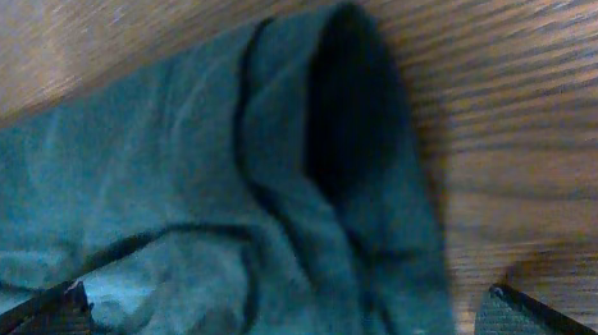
**Question:** Is the camera more than 26cm away from point x=281, y=68?
**Answer:** No.

**Question:** For this image, determine the depth of point x=45, y=247.
**Answer:** About 19.0cm.

**Question:** Give me the depth of point x=127, y=290.
**Answer:** About 16.3cm.

